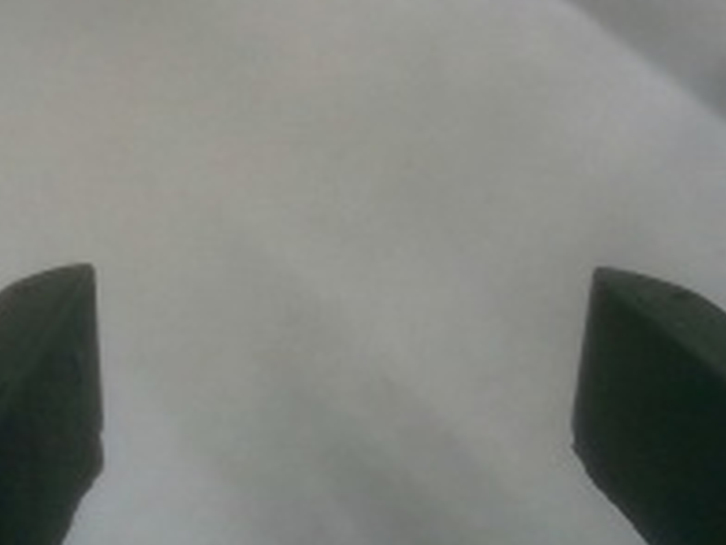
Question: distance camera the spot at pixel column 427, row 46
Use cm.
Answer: 20.0

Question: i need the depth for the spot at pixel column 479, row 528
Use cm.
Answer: 15.5

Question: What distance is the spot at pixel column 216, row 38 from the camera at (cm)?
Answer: 19.7

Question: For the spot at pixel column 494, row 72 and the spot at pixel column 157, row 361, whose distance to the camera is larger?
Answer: spot at pixel column 494, row 72

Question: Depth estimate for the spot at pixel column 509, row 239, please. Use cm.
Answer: 18.0

